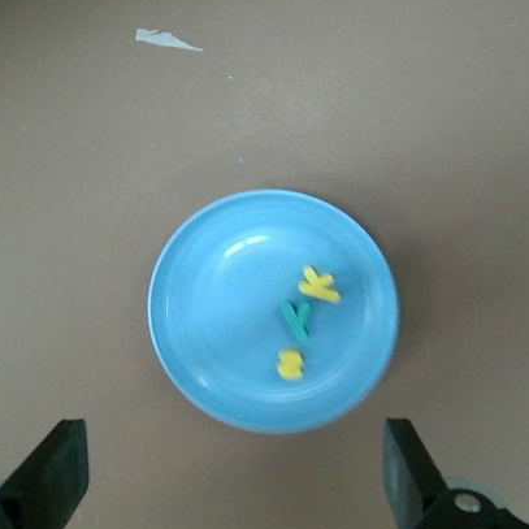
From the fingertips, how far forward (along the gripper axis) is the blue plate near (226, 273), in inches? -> about 9.8 in
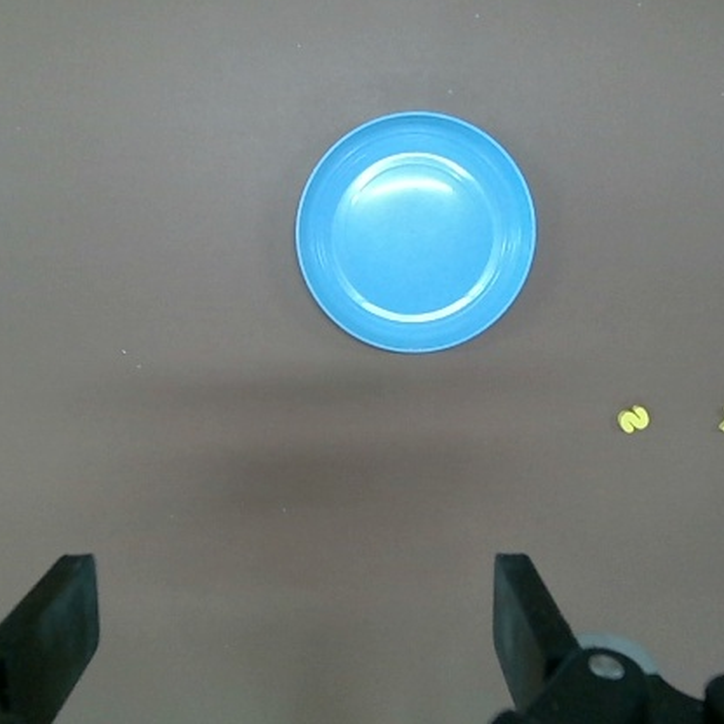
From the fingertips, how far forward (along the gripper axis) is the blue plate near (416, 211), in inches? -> about 16.4 in
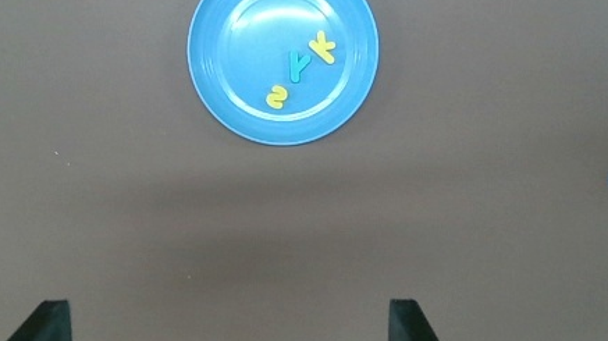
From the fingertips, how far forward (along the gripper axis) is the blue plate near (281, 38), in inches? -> about 16.4 in
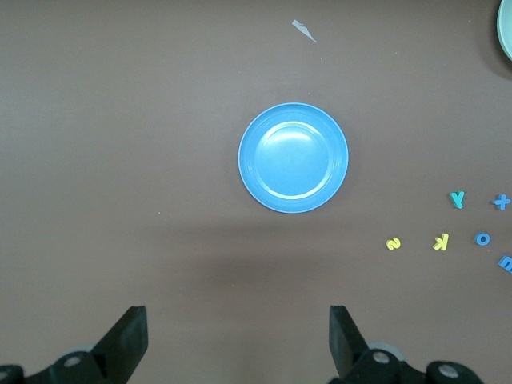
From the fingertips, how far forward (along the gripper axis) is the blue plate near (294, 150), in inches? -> about 16.4 in
